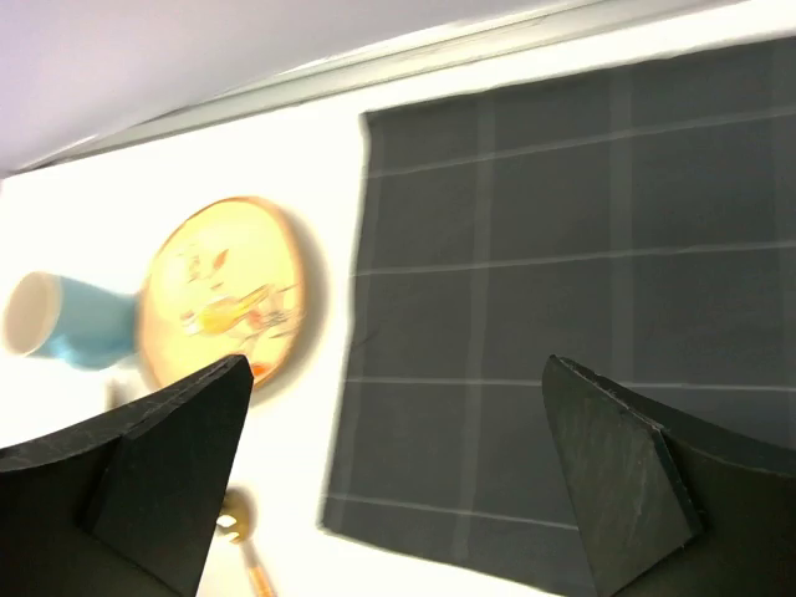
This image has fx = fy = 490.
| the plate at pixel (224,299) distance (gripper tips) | 349 mm |
